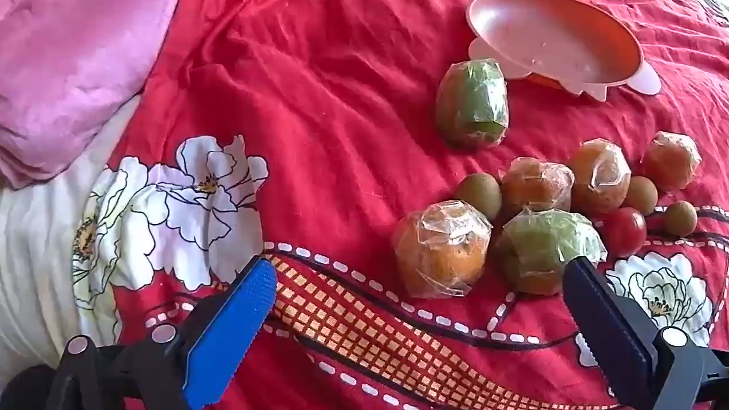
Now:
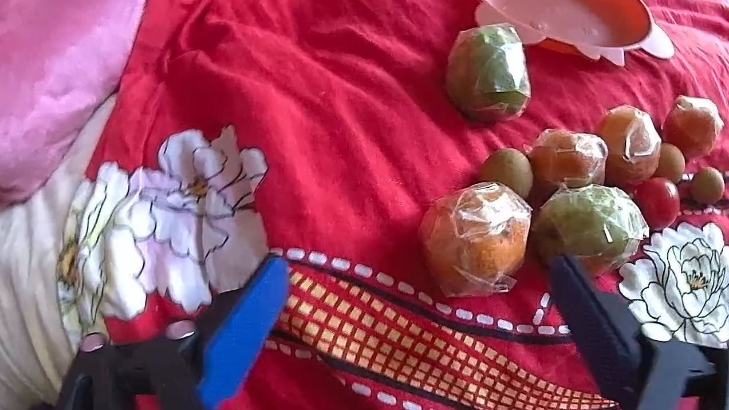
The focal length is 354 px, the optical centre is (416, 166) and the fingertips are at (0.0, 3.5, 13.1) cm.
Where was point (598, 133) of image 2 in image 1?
[569, 163]
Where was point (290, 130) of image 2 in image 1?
[291, 144]
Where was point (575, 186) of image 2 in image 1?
[537, 209]
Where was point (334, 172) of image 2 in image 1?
[326, 183]
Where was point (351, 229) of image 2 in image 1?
[334, 232]
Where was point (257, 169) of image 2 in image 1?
[261, 173]
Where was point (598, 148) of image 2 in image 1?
[564, 177]
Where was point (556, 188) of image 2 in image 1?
[520, 210]
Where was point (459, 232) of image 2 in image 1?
[420, 240]
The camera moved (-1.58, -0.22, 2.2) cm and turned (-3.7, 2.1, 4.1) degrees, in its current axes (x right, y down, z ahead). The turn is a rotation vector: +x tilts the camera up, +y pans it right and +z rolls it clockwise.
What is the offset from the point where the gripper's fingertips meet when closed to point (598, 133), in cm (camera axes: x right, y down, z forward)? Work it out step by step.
In image 1: (569, 163)
Lens distortion: too large to triangulate
Depth ≈ 16.6 cm
Right of the camera ≈ 9.5 cm
Down from the camera ≈ -1.7 cm
From the fingertips = (right, down, depth) − fingertips = (9.5, -1.7, 16.6) − (0.0, 3.5, 13.1) = (9.5, -5.2, 3.5) cm
Would the fingertips close on that exact spot? no
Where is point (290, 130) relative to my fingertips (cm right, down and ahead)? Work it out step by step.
In image 1: (291, 144)
Lens distortion: small
With the camera's turn undone = (291, 144) rotated by (3.7, -2.1, -4.1) degrees = (273, 130)
Disparity in x = 273 − 290 = -17 px
Pixels from centre = 273 − 416 = -143 px
Depth = (focal length × move right − pixels from centre × move ahead) ÷ disparity = (354 × (-1.58) − (-143) × 2.2) ÷ (-17) = (-559.32 − (-314.6)) ÷ (-17) = -244.72 ÷ (-17) = 14.4 cm
Right of the camera ≈ -5.4 cm
Down from the camera ≈ -1.5 cm
From the fingertips = (right, down, depth) − fingertips = (-5.4, -1.5, 14.4) − (0.0, 3.5, 13.1) = (-5.4, -5.0, 1.3) cm
Would the fingertips close on that exact spot? no
